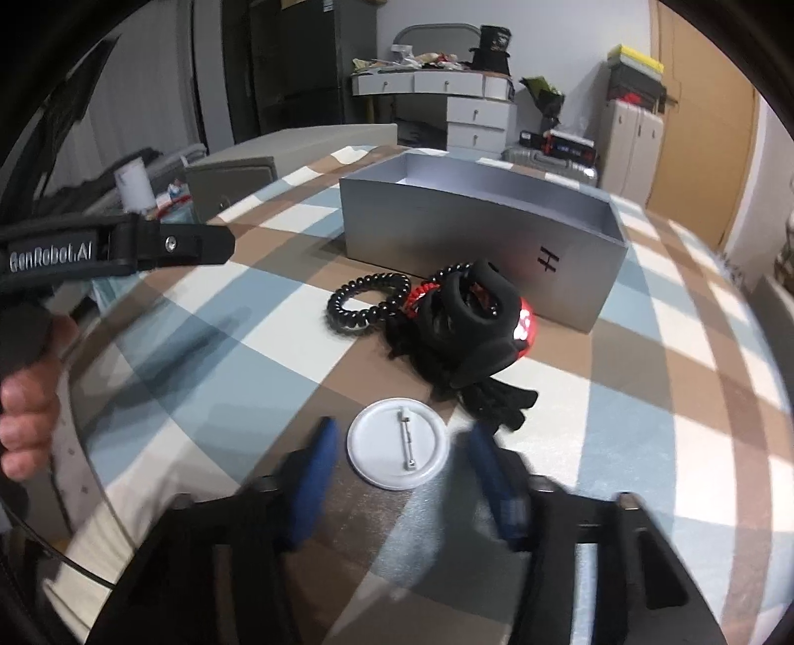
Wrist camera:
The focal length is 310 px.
> How far into the scene is the white round pin badge, counting from the camera?
12.0 cm
> To pick up the white round pin badge, how wide is it across?
4.3 cm
> Roughly how far is the white round pin badge near x=398, y=449 from the open grey box near x=477, y=217 in the actual scene?
12.7 cm
> What's the distance from my viewpoint to the open grey box?
15.6 cm
